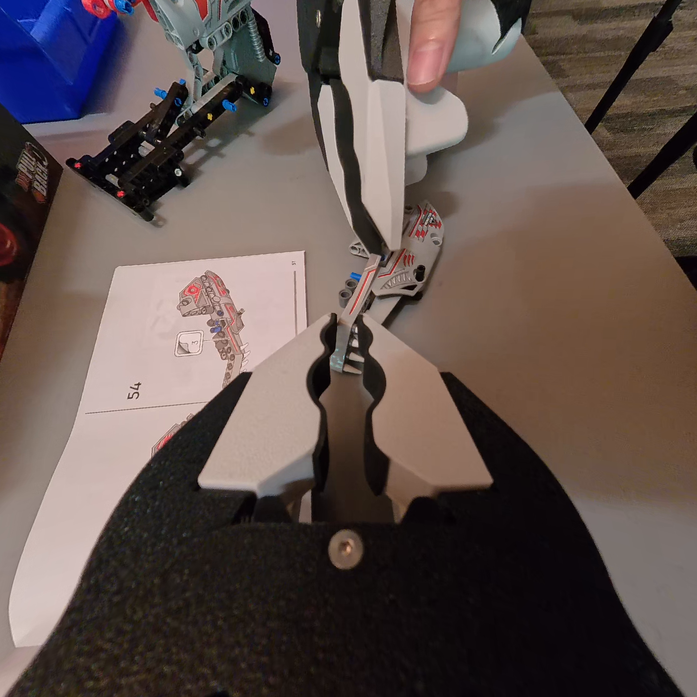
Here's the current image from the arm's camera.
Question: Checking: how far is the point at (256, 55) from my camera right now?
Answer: Approx. 22.7 centimetres

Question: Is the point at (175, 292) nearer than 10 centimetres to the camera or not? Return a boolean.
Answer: False

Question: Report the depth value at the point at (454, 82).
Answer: Approx. 25.5 centimetres

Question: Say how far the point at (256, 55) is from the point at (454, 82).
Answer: Approx. 16.6 centimetres

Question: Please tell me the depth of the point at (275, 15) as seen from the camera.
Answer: Approx. 32.2 centimetres

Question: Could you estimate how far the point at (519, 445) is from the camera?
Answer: Approx. 7.2 centimetres

